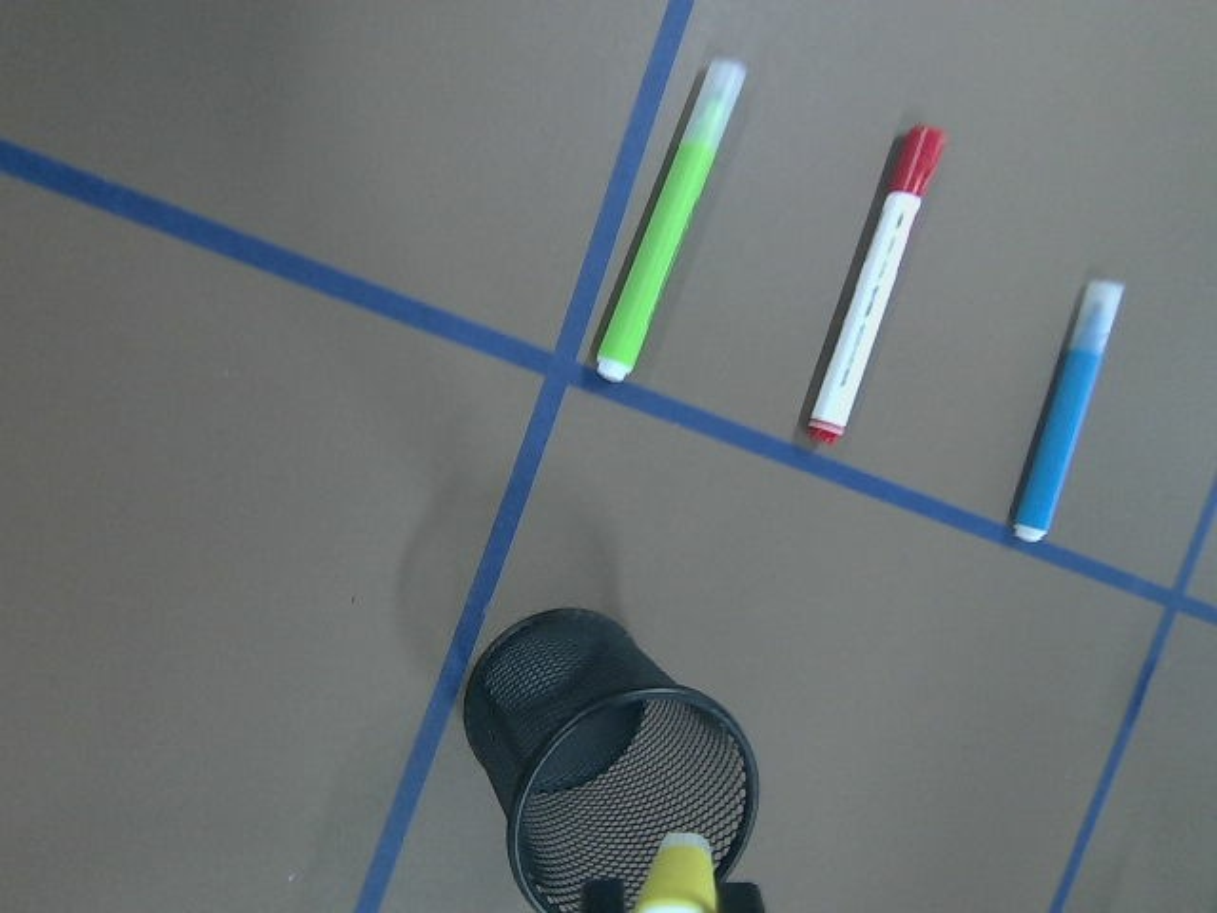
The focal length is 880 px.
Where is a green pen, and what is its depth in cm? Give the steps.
Pixel: (622, 341)
Opposite edges: (608, 378), (731, 59)
Apparent size = sqrt((731 - 608)**2 + (378 - 59)**2) = 342 px
Physical size ~ 14.3 cm
Depth = focal length * physical size / apparent size = 880 * 14.3 / 342 = 36.8 cm
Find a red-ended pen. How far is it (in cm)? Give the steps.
Pixel: (923, 147)
Opposite edges: (820, 440), (929, 128)
Apparent size = sqrt((929 - 820)**2 + (440 - 128)**2) = 330 px
Physical size ~ 14.7 cm
Depth = focal length * physical size / apparent size = 880 * 14.7 / 330 = 39.2 cm
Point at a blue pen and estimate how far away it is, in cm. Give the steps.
Pixel: (1100, 303)
Opposite edges: (1027, 541), (1106, 281)
Apparent size = sqrt((1106 - 1027)**2 + (541 - 281)**2) = 272 px
Physical size ~ 13.7 cm
Depth = focal length * physical size / apparent size = 880 * 13.7 / 272 = 44.3 cm
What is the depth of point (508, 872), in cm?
39.2
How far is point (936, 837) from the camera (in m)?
0.475
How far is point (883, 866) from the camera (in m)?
0.466
